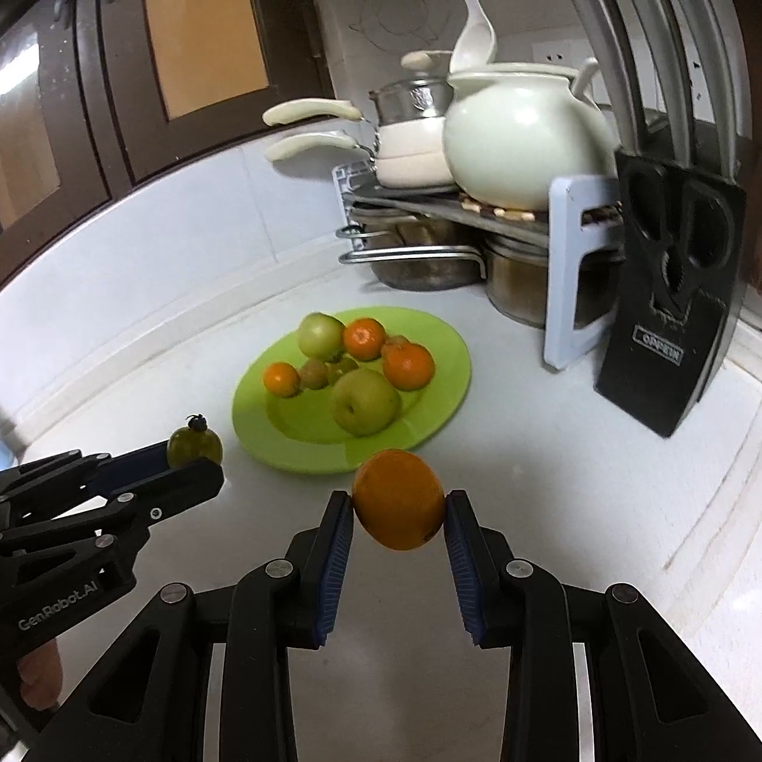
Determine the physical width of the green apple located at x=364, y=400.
0.048 metres.

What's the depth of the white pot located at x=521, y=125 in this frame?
0.195 metres.

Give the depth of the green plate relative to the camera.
0.293 metres.

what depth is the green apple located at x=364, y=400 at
0.254 metres.

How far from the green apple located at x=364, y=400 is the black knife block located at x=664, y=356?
0.220 metres.

